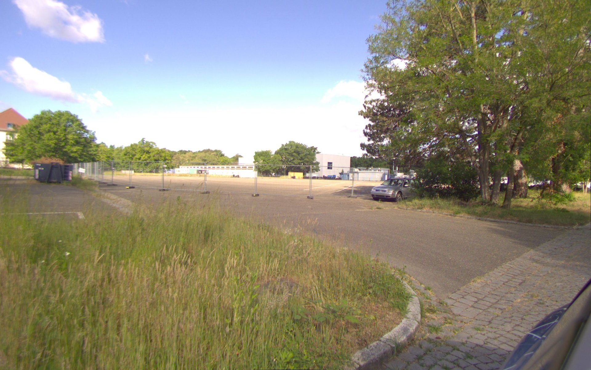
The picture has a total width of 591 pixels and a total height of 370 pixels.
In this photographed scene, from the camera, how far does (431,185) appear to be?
17416mm

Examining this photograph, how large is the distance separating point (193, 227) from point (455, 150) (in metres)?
17.5

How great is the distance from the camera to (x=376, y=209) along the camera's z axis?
559 inches

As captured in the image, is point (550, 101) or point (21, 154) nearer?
point (550, 101)

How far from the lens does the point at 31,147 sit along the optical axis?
2447 inches

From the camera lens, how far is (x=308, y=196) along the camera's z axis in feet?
62.0

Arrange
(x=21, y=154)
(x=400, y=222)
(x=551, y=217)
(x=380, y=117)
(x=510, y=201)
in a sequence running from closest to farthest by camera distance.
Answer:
(x=400, y=222), (x=551, y=217), (x=510, y=201), (x=380, y=117), (x=21, y=154)

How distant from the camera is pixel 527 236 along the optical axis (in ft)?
27.3

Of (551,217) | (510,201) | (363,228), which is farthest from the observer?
(510,201)

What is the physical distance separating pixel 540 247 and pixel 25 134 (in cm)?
7824

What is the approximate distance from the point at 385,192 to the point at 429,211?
4.50 m

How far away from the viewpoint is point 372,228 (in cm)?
872

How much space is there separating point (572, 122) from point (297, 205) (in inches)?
404

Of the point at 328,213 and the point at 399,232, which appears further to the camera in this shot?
the point at 328,213

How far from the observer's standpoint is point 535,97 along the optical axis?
9199 mm

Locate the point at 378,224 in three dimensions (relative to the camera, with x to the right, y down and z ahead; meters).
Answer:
(2.65, 1.25, 9.31)

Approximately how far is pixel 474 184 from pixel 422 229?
377 inches

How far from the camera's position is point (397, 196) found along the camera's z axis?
17977mm

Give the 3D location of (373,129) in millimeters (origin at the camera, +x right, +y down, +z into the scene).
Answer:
(6881, -4165, 25782)

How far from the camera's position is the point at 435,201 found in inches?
563

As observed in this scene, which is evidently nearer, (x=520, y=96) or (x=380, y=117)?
(x=520, y=96)

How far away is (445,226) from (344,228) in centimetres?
350

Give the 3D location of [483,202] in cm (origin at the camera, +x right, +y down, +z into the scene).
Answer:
(911, 94, 1450)
